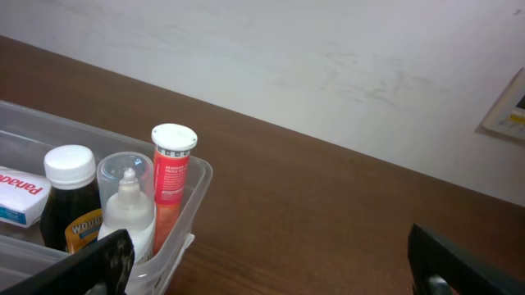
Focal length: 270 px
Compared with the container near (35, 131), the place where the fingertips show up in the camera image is lower.
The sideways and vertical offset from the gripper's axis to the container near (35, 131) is 22.7cm left and 2.5cm down.
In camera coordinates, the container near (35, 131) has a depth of 26.5cm.
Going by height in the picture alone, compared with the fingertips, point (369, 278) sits lower.
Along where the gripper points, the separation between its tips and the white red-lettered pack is 14.5cm.
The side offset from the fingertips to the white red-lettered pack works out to 23.2cm left.
